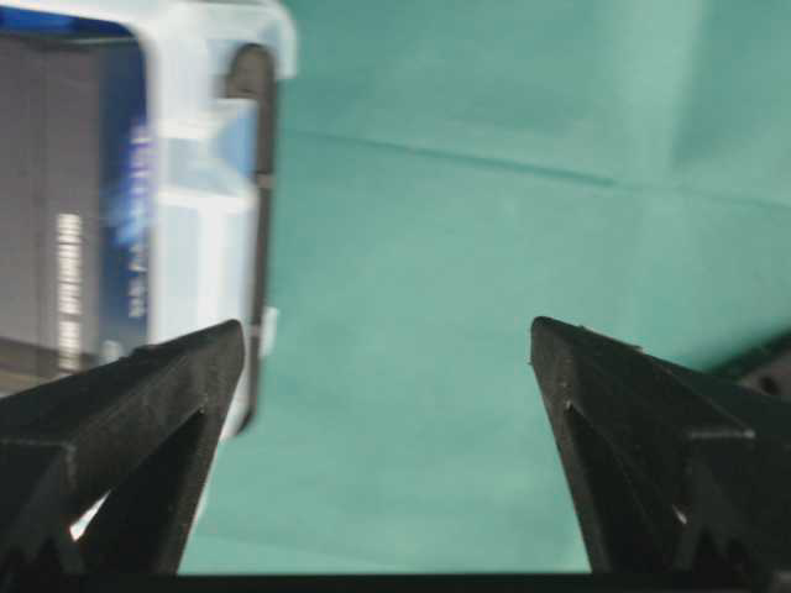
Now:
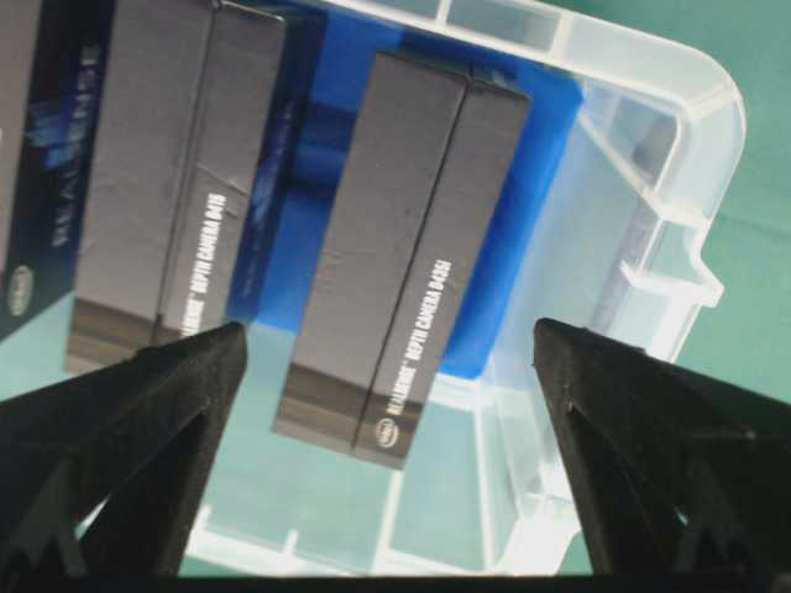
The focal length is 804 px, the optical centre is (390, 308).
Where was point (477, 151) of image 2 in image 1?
[68, 105]
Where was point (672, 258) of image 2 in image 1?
[188, 171]
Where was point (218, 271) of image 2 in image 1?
out of view
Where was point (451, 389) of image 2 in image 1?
hidden
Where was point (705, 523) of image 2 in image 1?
on the gripper
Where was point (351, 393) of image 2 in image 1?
[24, 354]
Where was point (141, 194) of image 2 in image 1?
out of view
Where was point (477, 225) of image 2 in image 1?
[89, 176]
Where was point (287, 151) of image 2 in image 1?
out of view
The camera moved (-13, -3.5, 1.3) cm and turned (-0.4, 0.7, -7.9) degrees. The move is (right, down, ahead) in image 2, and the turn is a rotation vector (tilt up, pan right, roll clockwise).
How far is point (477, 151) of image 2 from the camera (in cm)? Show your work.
Same point in image 1: (68, 105)
Lens distortion: small
Without the rotation = (68, 105) rotated by (0.4, -0.7, 7.9) degrees = (88, 55)
Disparity in x = 88 - 477 = -389 px
Pixels from centre = 88 - 390 = -302 px
Depth = (focal length * move right - pixels from centre * move ahead) / disparity = (804 * (-13) - (-302) * 1.3) / (-389) = (-10452 - (-392.6)) / (-389) = -10059.4 / (-389) = 25.9 cm
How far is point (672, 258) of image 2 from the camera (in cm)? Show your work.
Same point in image 1: (188, 171)
Lens distortion: small
Without the rotation = (188, 171) rotated by (0.4, -0.7, 7.9) degrees = (199, 138)
Disparity in x = 199 - 672 = -473 px
Pixels from centre = 199 - 390 = -191 px
Depth = (focal length * move right - pixels from centre * move ahead) / disparity = (804 * (-13) - (-191) * 1.3) / (-473) = (-10452 - (-248.3)) / (-473) = -10203.7 / (-473) = 21.6 cm
